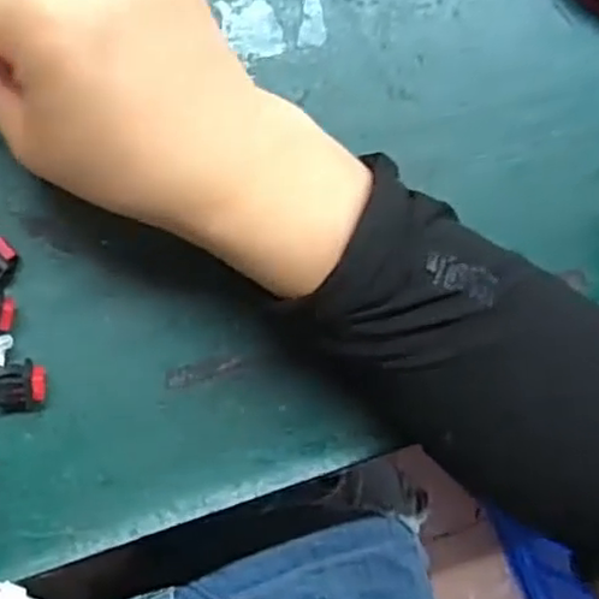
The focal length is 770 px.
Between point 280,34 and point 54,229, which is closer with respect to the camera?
point 54,229

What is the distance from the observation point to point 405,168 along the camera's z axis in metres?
0.326

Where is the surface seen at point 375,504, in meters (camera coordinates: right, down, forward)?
(0.042, 0.117, 0.452)

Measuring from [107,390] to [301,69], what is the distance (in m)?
0.150

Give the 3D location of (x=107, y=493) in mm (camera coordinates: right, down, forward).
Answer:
(-73, 73, 285)

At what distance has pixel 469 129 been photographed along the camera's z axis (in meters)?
0.334

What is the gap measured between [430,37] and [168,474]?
0.208 m

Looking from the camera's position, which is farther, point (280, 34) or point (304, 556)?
point (304, 556)

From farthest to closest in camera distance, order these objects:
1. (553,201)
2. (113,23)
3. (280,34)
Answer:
(553,201), (280,34), (113,23)

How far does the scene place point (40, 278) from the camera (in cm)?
28.2

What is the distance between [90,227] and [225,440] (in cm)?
9.7

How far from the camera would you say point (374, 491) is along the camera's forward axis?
45.5 centimetres

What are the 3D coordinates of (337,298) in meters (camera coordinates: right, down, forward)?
(0.011, 0.000, 0.248)

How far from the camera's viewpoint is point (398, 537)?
1.536 feet

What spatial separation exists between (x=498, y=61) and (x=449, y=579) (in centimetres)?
103.9

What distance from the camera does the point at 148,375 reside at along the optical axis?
0.956 ft

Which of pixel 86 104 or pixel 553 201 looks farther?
pixel 553 201

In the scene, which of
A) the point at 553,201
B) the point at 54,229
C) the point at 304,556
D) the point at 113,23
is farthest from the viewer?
the point at 304,556

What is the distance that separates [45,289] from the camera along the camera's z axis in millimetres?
282

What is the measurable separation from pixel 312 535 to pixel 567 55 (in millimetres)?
268

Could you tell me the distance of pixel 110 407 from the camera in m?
0.287

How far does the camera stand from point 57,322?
283mm

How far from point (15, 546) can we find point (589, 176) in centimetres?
27.9
